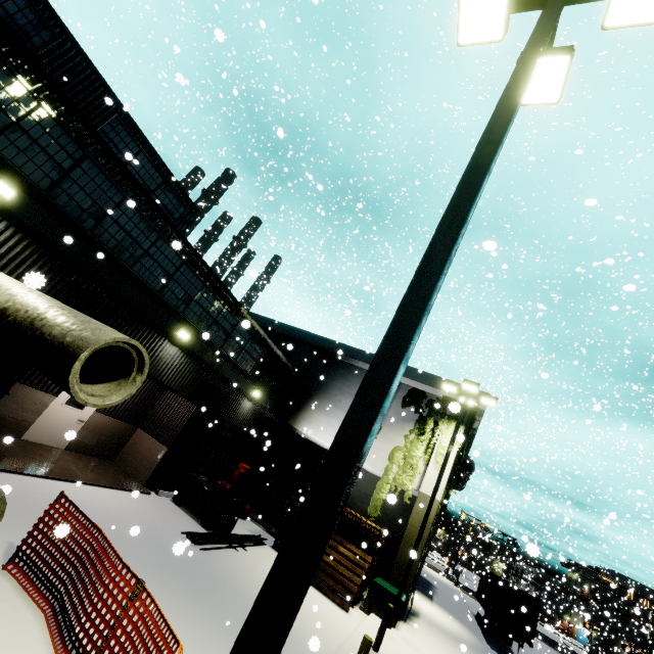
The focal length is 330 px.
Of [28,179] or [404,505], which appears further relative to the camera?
[404,505]

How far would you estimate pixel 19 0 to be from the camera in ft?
28.0

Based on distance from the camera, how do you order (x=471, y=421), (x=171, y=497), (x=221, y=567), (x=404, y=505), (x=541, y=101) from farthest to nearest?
(x=404, y=505) > (x=471, y=421) > (x=171, y=497) > (x=221, y=567) > (x=541, y=101)

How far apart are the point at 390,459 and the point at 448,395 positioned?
4534 millimetres

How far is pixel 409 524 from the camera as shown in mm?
15031

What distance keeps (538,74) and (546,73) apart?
10 cm

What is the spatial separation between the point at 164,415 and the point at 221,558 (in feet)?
20.1

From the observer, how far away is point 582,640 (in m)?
66.1

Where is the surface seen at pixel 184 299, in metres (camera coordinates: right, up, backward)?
(-5.14, 0.98, -11.78)

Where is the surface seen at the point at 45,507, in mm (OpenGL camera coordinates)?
(-6494, -4160, -7543)

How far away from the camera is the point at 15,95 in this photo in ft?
22.6

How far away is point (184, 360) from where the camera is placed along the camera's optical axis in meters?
12.3

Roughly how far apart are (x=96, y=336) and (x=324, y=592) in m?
12.5

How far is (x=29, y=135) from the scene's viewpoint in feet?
23.6

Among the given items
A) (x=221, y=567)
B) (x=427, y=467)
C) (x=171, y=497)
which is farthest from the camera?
(x=427, y=467)

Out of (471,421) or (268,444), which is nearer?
(268,444)

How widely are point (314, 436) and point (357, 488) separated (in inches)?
193

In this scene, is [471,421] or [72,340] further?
[471,421]

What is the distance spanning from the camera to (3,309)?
5.39 meters

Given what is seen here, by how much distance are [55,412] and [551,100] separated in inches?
599

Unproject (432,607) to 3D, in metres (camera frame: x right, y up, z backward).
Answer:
(6.40, -16.97, -19.78)

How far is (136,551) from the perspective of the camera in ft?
25.8

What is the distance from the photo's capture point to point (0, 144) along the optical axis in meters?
6.88
